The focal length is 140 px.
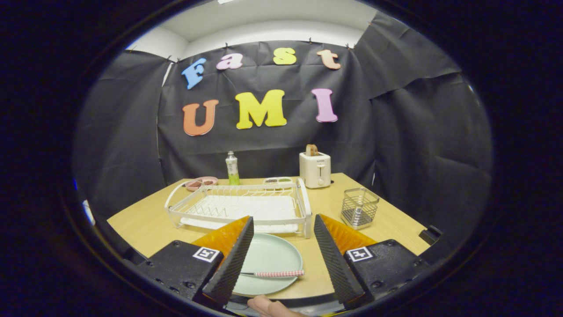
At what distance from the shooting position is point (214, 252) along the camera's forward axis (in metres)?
0.06

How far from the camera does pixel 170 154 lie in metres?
0.83

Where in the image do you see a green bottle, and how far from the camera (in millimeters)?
(232, 168), 688 millimeters

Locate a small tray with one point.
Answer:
(278,180)

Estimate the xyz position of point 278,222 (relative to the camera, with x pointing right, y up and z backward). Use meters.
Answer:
(-0.016, -0.149, -0.282)

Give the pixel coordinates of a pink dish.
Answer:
[200,182]

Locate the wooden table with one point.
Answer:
[145,226]

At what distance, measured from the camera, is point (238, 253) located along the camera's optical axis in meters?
0.08

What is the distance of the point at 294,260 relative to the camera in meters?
0.21

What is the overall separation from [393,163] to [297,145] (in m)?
0.68

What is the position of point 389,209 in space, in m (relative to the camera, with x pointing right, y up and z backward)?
(0.337, -0.175, -0.340)

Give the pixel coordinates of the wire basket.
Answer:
(360, 208)

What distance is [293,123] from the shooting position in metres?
0.93

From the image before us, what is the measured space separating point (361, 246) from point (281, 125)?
93.3 cm

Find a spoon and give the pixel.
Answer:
(277, 274)

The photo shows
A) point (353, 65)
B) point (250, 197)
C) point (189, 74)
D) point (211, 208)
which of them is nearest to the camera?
point (211, 208)

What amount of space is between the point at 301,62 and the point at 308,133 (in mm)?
706

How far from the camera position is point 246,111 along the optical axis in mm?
899

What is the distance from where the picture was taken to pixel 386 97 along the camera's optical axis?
2.216 feet

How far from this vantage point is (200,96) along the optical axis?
824mm

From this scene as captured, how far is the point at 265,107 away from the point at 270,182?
23.01 inches

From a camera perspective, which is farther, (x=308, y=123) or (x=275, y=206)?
(x=308, y=123)

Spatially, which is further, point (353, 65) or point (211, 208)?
point (353, 65)
